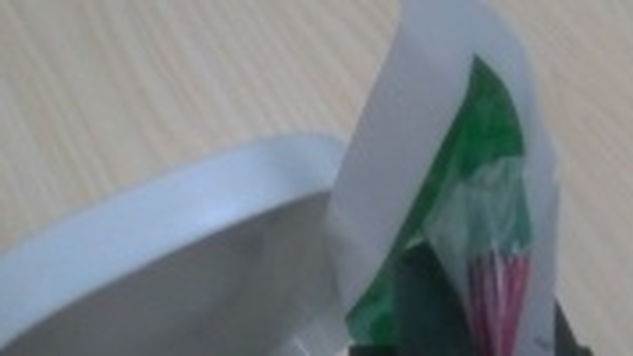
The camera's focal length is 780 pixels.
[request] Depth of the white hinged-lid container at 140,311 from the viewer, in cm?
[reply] 11.4 centimeters.
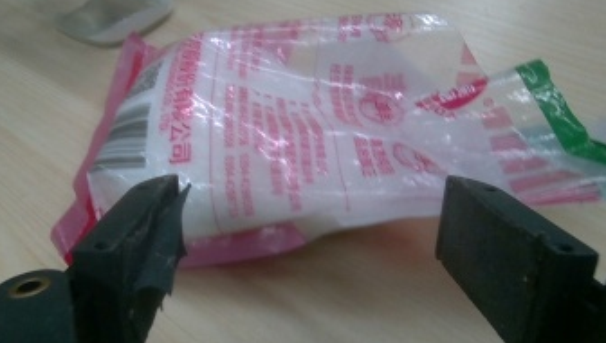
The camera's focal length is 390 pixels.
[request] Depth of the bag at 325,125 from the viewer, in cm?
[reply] 14.6 centimeters.
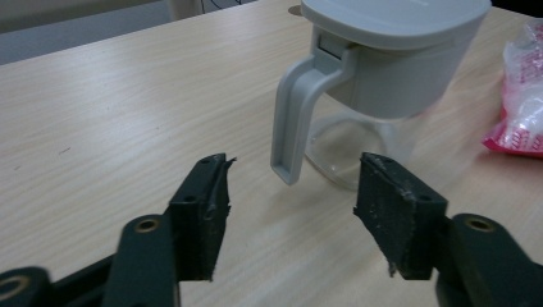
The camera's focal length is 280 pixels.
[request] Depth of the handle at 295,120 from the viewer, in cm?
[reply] 15.1 centimeters.
